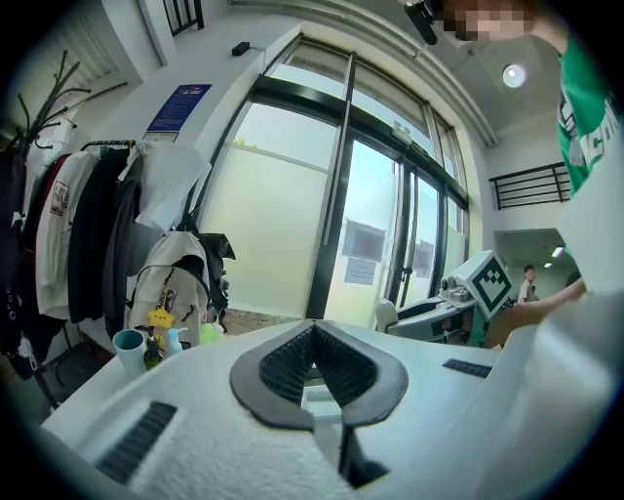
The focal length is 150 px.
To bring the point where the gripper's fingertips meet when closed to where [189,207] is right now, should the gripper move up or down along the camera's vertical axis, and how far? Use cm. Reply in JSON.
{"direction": "up", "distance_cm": 22.6}

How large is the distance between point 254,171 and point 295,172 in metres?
0.325

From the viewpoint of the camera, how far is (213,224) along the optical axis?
951 mm

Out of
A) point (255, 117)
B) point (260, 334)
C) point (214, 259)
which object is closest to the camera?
point (260, 334)

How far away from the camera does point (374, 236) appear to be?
1288mm

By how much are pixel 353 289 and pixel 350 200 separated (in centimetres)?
77.3

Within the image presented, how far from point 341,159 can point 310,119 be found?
0.562 m

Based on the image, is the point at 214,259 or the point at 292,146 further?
the point at 292,146

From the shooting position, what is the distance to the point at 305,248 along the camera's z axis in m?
1.130

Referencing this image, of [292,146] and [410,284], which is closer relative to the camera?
[292,146]

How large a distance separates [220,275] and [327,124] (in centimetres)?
159.0

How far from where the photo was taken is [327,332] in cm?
8.1

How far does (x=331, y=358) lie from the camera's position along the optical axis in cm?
7.5

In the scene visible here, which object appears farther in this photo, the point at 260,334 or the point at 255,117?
the point at 255,117

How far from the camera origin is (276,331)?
0.266ft

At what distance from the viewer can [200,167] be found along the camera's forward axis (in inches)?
19.94

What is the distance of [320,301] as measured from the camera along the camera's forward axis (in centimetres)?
111.3

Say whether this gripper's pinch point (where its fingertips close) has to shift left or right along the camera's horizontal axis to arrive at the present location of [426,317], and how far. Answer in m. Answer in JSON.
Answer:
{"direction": "right", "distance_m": 0.143}

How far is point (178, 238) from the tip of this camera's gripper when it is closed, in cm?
63.4

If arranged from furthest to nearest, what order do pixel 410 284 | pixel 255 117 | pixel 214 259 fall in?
pixel 410 284
pixel 255 117
pixel 214 259

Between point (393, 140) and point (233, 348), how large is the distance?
200.8 centimetres

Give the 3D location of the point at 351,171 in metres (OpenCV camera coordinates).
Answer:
(0.373, -0.693, 1.232)

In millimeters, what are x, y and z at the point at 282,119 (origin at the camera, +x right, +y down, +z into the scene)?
(-261, -1178, 1095)

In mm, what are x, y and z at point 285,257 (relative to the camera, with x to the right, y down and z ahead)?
(-190, 75, 1087)

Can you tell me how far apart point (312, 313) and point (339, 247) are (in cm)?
57.4

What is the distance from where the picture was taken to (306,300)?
3.605 ft

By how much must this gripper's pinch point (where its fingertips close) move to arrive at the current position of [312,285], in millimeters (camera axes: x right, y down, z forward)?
(6, 237, 983)
